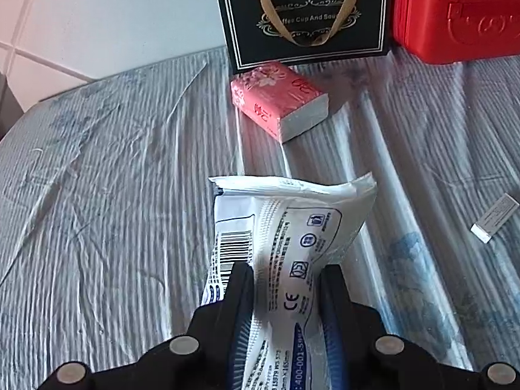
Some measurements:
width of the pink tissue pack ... 5 inches
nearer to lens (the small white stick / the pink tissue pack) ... the small white stick
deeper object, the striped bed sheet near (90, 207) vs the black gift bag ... the black gift bag
